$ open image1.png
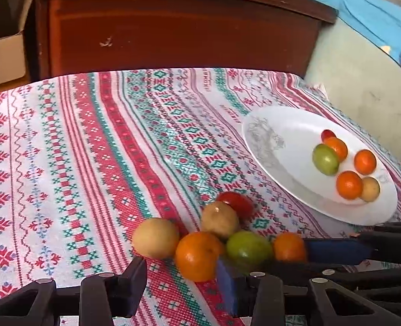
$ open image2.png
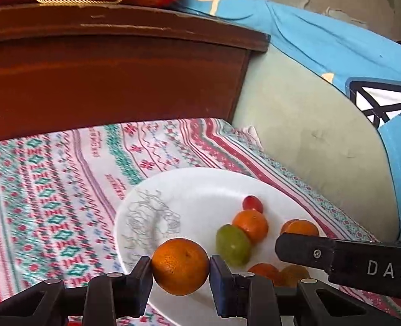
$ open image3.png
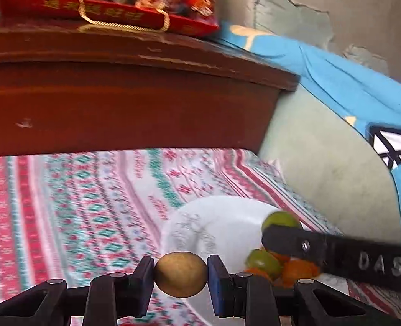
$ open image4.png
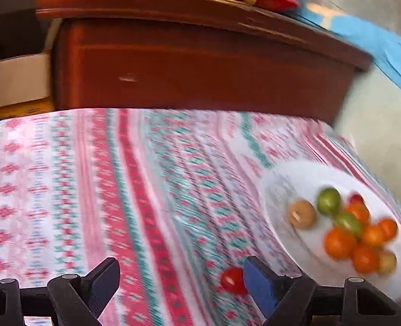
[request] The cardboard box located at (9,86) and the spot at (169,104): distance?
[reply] 9.6 inches
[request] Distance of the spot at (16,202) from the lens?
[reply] 8.3 inches
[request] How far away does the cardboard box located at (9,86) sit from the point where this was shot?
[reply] 13.3 inches
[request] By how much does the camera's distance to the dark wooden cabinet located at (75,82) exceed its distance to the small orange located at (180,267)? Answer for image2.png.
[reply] 5.5 inches
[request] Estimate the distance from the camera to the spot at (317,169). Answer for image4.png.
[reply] 13.5 inches
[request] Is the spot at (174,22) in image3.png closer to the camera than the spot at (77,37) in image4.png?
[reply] nope
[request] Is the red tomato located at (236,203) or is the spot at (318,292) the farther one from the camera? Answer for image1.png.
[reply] the red tomato located at (236,203)
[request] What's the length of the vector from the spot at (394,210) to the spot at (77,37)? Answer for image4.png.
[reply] 17.4 inches
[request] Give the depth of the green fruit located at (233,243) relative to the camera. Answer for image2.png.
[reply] 8.4 inches
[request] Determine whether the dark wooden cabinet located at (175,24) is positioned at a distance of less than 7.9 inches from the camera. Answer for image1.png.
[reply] nope
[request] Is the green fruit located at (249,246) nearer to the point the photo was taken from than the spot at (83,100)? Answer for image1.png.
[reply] yep
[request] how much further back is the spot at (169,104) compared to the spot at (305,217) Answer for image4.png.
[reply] 3.3 inches
